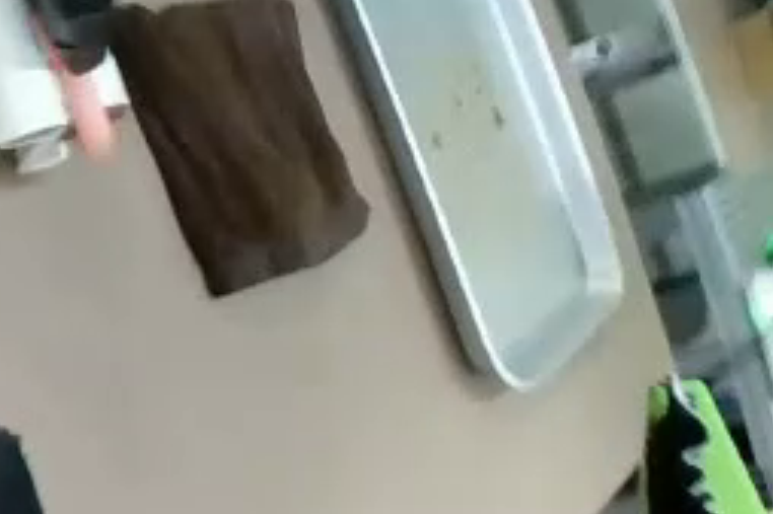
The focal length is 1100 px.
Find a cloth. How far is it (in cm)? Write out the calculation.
Pixel: (260, 187)
Endpoints: (192, 3), (294, 273)
Span in the image = sqrt((294 - 192)**2 + (273 - 3)**2) = 289 px
Actual span ~ 16.3 cm
Distance = focal length * actual span / span in the image = 1100 * 16.3 / 289 = 62.0 cm
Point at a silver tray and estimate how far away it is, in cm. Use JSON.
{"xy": [458, 65], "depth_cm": 89.0}
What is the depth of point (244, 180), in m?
0.59
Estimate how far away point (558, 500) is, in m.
0.80
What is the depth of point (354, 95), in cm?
75.0
